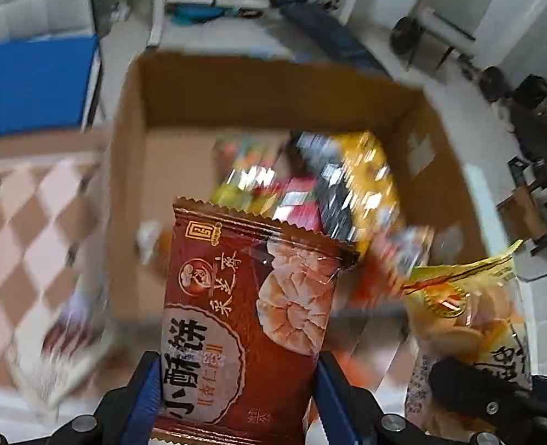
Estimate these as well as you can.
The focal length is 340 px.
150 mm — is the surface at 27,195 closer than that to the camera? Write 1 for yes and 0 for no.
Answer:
0
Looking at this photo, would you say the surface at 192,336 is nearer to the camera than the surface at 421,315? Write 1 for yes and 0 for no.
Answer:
1
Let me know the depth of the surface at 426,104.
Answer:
The camera is separated from the surface at 426,104 by 366 mm.
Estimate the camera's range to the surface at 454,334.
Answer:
Looking through the camera, the surface at 454,334 is about 116 mm away.
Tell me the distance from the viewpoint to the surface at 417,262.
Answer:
Seen from the camera, the surface at 417,262 lies at a depth of 314 mm.
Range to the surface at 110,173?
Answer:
In this image, the depth of the surface at 110,173 is roughly 233 mm.
